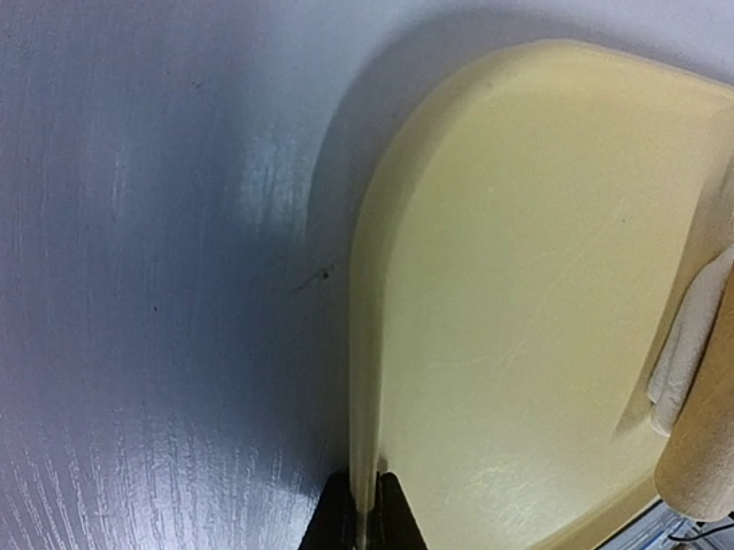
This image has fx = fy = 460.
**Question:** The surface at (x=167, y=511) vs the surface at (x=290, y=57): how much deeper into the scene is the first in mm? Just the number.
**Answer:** 23

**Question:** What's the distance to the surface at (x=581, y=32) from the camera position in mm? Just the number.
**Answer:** 73

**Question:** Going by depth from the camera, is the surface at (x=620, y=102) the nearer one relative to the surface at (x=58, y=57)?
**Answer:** no

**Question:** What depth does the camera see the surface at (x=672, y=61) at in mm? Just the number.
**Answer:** 89

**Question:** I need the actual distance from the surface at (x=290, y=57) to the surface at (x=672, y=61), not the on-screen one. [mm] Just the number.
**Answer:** 98

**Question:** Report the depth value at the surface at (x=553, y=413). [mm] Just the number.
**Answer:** 127

